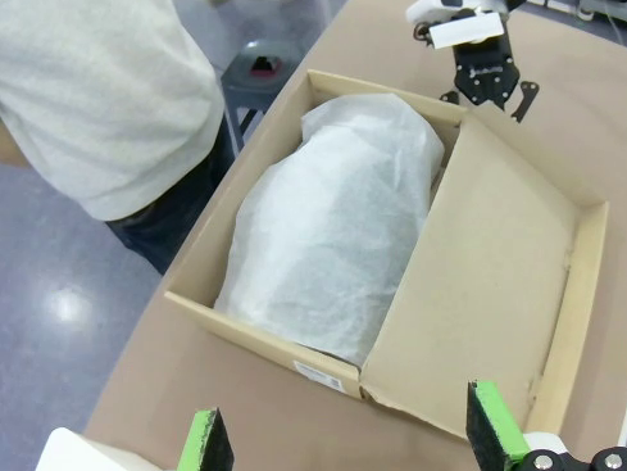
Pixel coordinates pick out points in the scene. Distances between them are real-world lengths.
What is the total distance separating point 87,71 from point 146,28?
0.100 m

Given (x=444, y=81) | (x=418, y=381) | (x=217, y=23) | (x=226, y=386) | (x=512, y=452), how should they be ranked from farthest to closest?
(x=217, y=23)
(x=444, y=81)
(x=226, y=386)
(x=418, y=381)
(x=512, y=452)

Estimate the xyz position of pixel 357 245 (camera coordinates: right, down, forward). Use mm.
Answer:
(43, 10, 452)

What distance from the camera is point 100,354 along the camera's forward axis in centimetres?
152.2

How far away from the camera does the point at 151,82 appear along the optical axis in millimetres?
581

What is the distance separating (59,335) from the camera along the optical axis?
158.2 cm

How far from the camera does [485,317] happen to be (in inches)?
16.62

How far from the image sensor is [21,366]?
1.547 m

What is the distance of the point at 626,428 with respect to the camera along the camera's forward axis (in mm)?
462

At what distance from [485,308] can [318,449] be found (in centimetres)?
23.1

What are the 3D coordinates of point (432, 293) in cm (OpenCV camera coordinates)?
(10.8, 5.2, 40.6)

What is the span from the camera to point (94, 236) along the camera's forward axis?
1.765 meters

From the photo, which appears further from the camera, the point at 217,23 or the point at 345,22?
the point at 217,23

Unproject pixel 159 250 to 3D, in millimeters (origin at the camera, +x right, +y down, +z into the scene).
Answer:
(-278, 25, 806)

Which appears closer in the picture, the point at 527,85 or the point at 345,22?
the point at 527,85

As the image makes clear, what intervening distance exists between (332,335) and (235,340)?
0.386ft

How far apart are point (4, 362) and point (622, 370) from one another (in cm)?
202.0

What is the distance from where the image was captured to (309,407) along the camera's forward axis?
0.484 meters

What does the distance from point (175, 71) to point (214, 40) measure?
1.917m

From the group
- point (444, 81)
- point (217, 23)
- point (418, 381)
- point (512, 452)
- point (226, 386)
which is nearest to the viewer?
point (512, 452)

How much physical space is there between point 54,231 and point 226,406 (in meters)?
1.694

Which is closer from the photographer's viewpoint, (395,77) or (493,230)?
(493,230)

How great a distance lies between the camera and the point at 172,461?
1.568ft
